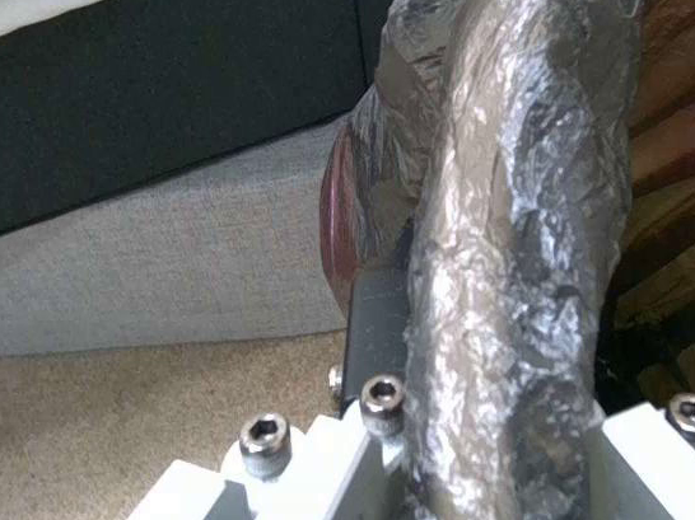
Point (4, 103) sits 43.3 cm from the camera.
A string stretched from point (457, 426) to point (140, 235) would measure 47.0 cm.
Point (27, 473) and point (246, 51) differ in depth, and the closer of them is point (246, 51).
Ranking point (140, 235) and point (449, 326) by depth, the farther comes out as point (140, 235).
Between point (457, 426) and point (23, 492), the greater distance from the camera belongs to point (23, 492).
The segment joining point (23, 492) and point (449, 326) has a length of 55.6 cm.
